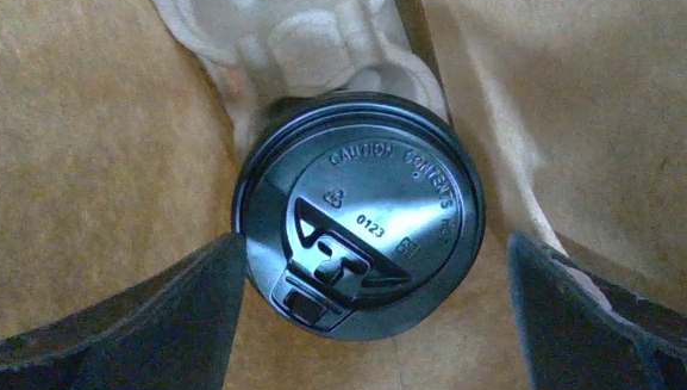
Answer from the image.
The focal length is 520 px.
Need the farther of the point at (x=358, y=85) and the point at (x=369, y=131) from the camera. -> the point at (x=358, y=85)
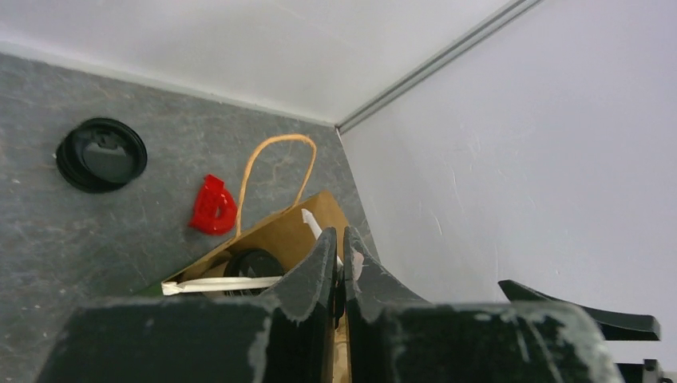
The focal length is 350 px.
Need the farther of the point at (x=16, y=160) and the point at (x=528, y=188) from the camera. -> the point at (x=528, y=188)
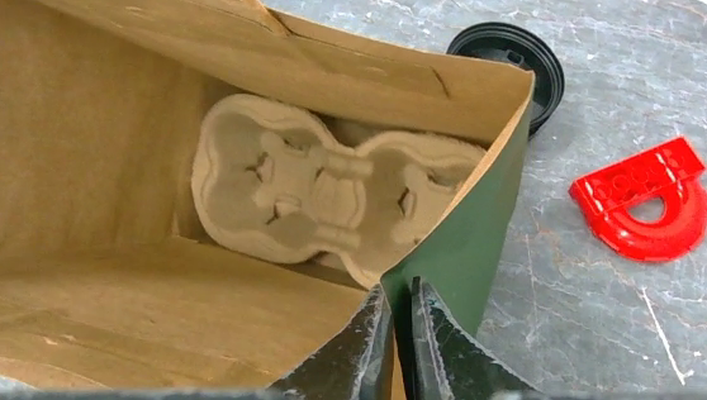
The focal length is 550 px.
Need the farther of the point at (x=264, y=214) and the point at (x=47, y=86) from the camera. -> the point at (x=264, y=214)
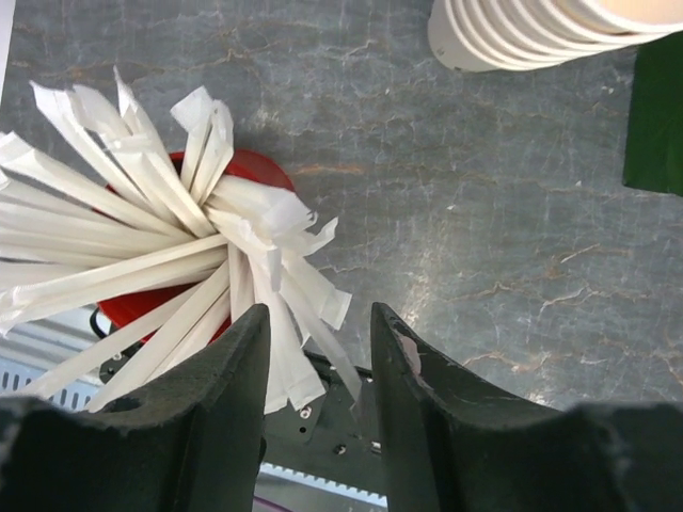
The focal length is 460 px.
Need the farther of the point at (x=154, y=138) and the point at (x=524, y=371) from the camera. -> the point at (x=524, y=371)
